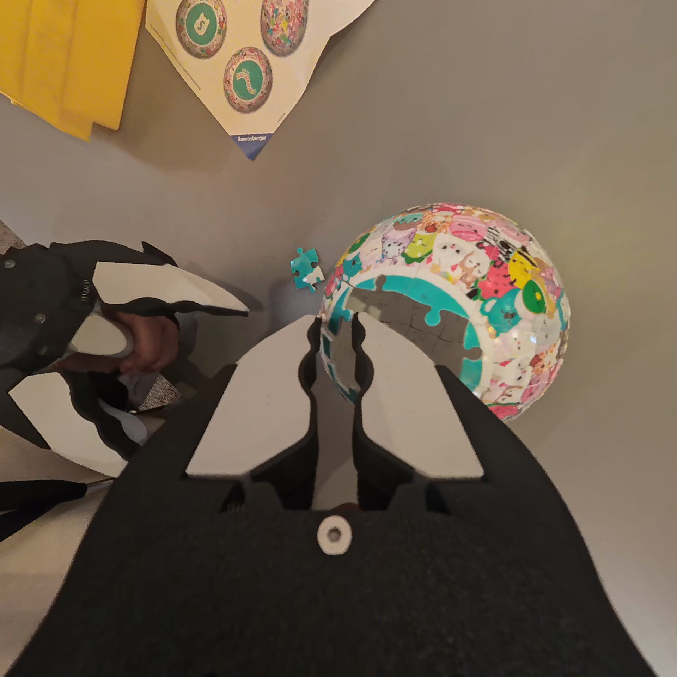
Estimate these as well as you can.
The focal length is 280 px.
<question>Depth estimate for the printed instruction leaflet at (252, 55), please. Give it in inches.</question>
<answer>About 9.0 inches.</answer>
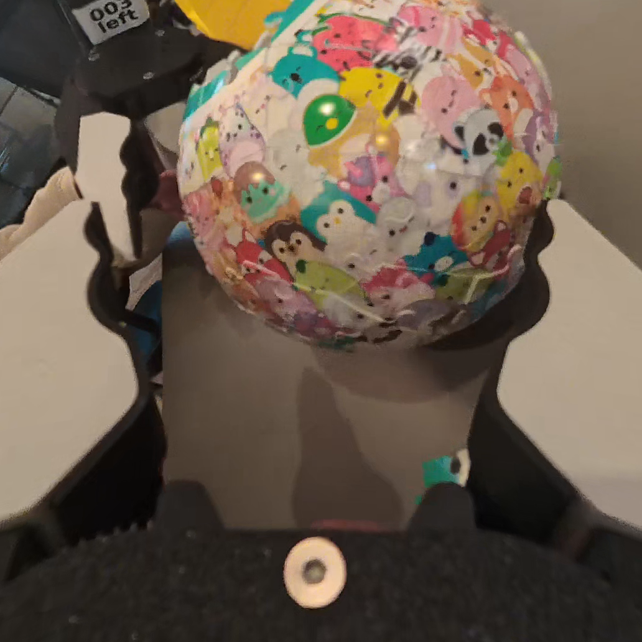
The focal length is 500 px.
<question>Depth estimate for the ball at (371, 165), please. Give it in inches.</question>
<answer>About 4.3 inches.</answer>
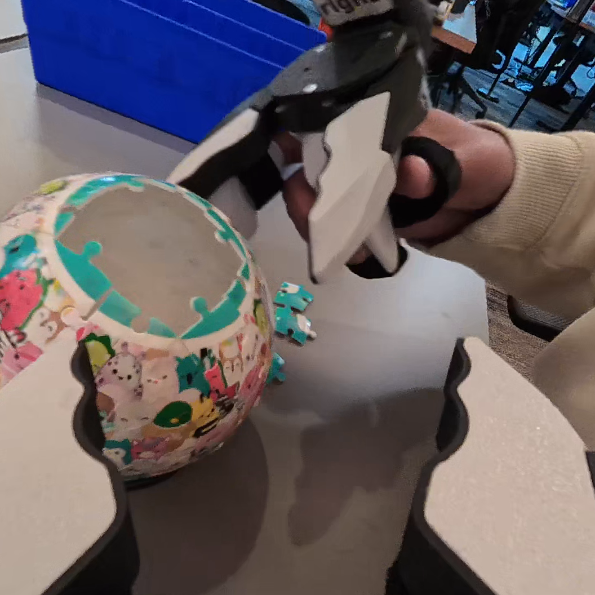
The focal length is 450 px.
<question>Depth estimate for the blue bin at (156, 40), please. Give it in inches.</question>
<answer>About 17.8 inches.</answer>
